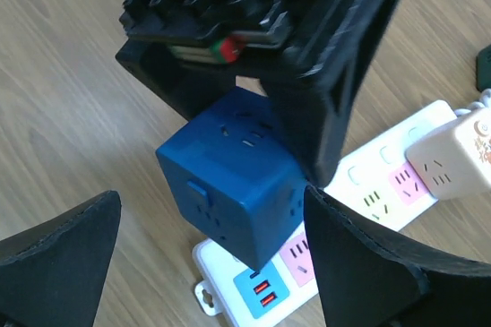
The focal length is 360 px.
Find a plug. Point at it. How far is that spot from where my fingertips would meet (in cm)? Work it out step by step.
Where the fingertips would meet: at (210, 196), depth ≈ 14.9 cm
Plug: at (459, 159), depth ≈ 28.0 cm
Forward = object depth - fingertip depth = 28.0 - 14.9 = 13.1 cm
Right of the fingertips ≈ 19.4 cm
Down from the fingertips ≈ -1.2 cm
Straight-line distance = √(forward² + right² + down²) = √(13.1² + 19.4² + (-1.2)²) = 23.4 cm
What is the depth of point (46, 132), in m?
0.288
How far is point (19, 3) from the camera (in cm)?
31.5
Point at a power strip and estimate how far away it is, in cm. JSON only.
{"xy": [375, 182], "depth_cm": 31.3}
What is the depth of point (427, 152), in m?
0.302
